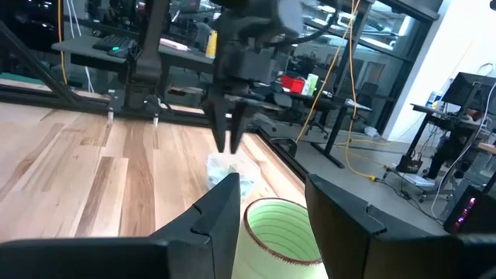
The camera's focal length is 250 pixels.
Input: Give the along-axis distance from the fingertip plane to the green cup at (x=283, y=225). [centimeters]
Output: 12.3 centimeters
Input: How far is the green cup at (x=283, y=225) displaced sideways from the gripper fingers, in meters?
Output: right by 0.021 meters
